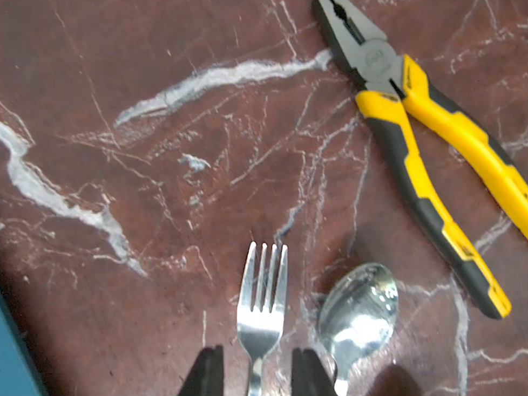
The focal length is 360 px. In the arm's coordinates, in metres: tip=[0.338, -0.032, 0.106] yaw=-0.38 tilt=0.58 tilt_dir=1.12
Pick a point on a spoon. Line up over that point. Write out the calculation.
Spoon: at (358, 312)
Where the gripper would land: (249, 289)
Error right in the image ≈ 0.050 m
Error up in the image ≈ -0.007 m
Image right, in the arm's axes = (cos(yaw), sin(yaw)) = (cos(-0.38), sin(-0.38)) = (0.929, -0.371)
Image up, in the arm's axes = (-sin(yaw), cos(yaw)) = (0.371, 0.929)
Move = error right · image right + error up · image up = 0.050 · (0.929, -0.371) + (-0.007) · (0.371, 0.929) = (0.044, -0.025) m
Target = tip + move = (0.338, -0.032) + (0.044, -0.025) = (0.382, -0.057) m
Length of the move = √(0.044² + (-0.025)²) = 0.051 m
Lined up before moving (within 0.02 m)? 0.051 ≥ 0.02, so no
